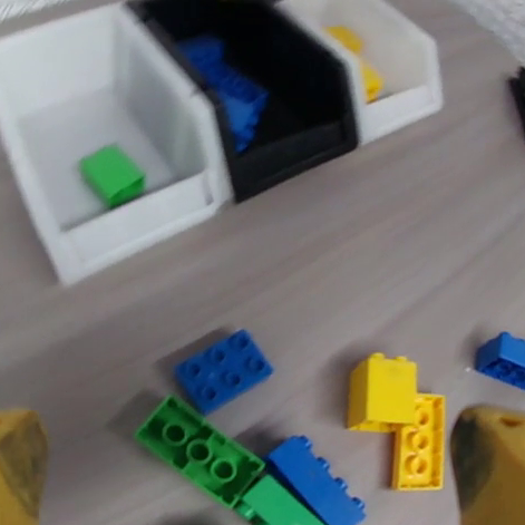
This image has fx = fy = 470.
The depth at the blue lego seen at x=223, y=369 is 25.0 centimeters.
Along the camera's viewing axis, the green lego seen at x=198, y=448 is 22.5 centimeters out.
From the image, the width of the blue lego seen at x=223, y=369 is estimated at 3.3 centimeters.
